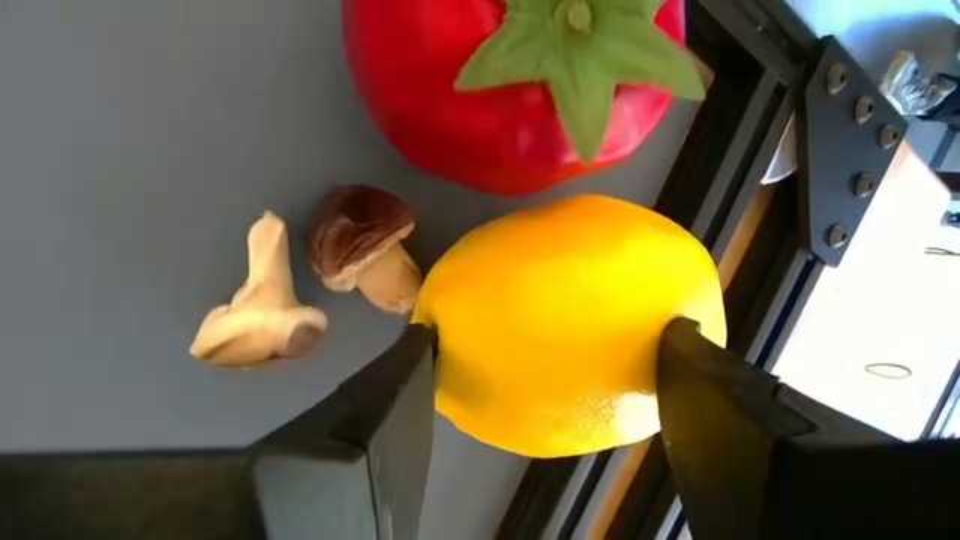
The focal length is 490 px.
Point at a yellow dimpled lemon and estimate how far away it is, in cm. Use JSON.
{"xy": [555, 293], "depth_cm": 9.0}
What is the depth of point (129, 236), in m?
0.11
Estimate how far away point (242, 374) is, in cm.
12.3
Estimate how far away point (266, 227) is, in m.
0.10
